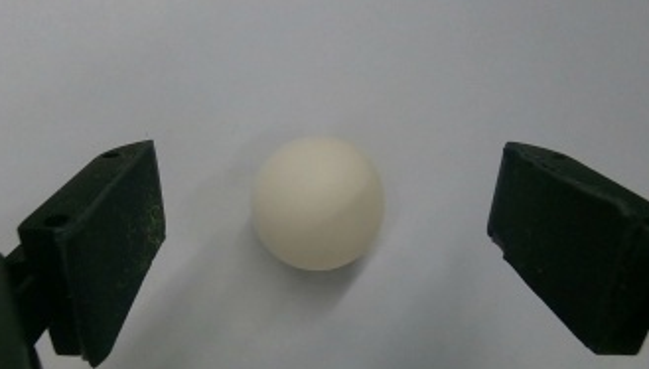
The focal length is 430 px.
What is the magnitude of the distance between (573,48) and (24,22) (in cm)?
24.5

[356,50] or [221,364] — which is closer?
[221,364]

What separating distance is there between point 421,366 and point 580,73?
162 millimetres

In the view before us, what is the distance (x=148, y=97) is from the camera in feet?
0.514

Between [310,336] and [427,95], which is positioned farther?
[427,95]

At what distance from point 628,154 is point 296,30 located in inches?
6.05

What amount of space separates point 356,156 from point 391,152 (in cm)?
4.9

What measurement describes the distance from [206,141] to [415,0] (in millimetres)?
126

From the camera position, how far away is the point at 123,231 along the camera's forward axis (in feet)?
0.269

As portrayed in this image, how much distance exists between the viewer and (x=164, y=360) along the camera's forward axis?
11.8 centimetres

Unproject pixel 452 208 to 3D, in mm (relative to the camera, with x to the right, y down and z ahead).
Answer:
(47, 9, 162)

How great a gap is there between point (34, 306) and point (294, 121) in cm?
11.4

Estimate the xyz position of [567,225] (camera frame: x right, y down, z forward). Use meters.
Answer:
(0.046, 0.008, 0.084)

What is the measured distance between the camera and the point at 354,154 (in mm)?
122

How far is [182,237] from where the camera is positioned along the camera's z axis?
5.34 inches

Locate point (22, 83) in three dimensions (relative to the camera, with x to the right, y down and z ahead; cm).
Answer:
(-10.9, -3.6, 14.9)

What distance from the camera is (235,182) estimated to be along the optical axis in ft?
0.486

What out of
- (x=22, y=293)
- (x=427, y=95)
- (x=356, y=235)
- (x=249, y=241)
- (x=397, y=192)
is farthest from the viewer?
(x=427, y=95)

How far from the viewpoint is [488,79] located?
0.197 metres

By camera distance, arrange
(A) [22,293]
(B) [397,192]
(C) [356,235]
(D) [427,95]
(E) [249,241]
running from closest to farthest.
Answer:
(A) [22,293]
(C) [356,235]
(E) [249,241]
(B) [397,192]
(D) [427,95]

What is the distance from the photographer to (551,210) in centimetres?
8.8

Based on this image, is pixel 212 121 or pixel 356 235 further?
pixel 212 121

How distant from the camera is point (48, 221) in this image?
0.222ft
